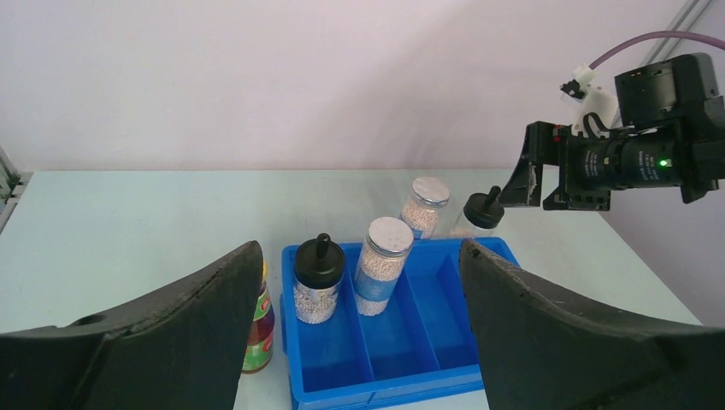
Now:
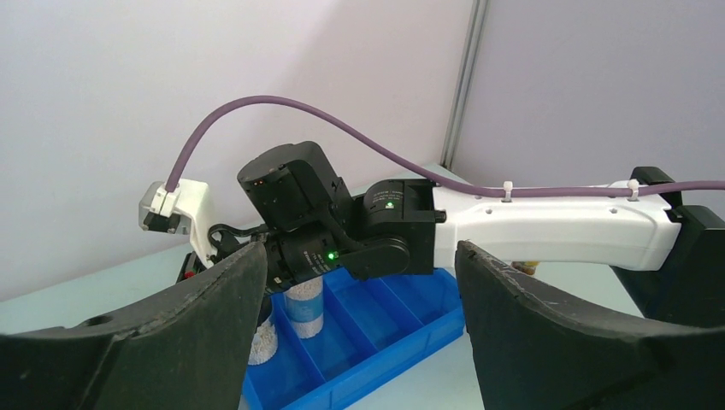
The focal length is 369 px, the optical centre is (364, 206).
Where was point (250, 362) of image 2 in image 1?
[302, 319]
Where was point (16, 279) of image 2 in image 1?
[124, 156]
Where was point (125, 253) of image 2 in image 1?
[219, 162]
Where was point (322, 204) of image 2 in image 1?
moved
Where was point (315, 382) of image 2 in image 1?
[360, 369]
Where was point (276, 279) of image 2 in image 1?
moved
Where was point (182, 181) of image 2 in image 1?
moved
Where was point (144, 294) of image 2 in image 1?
[224, 209]
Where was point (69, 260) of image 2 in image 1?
[170, 153]
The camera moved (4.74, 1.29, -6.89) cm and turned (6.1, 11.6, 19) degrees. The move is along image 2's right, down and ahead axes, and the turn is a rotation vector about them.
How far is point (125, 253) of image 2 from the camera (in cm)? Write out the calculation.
In image 1: (219, 162)
Lens distortion: small
With the camera's turn undone = (219, 162) rotated by (-6.1, -11.6, -19) degrees = (125, 266)
Shift in y = 266 - 253 = 13 px
Pixels from centre = 266 - 206 = 60 px
Depth = (focal length × move down - pixels from centre × move ahead) / shift = (369 × 1.29 - 60 × (-6.89)) / 13 = (476.01 - (-413.4)) / 13 = 889.41 / 13 = 68.4 cm
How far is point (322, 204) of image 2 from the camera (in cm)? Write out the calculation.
In image 1: it moved, so can't triangulate
Depth by eye ≈ 28.9 cm
